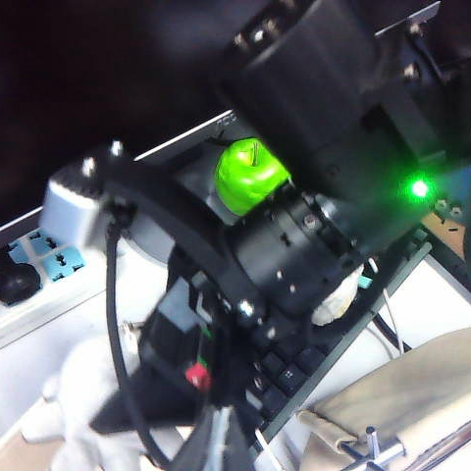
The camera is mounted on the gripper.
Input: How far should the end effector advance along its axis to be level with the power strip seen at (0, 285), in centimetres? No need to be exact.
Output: Around 26 cm forward.
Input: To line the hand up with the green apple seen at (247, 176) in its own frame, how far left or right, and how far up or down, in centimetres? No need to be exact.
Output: Shift 1 cm left and 8 cm down.
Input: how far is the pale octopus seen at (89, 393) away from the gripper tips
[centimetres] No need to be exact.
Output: That's about 15 cm.
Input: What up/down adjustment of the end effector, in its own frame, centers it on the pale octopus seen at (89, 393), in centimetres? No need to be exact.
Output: The gripper should go 10 cm down.
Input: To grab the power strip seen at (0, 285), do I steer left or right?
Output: Going by the photo, left.
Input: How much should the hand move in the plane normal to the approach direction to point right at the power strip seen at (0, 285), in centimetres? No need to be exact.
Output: Shift 22 cm left and 15 cm down.
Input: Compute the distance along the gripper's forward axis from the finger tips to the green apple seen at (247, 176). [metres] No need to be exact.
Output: Around 0.34 m to go.
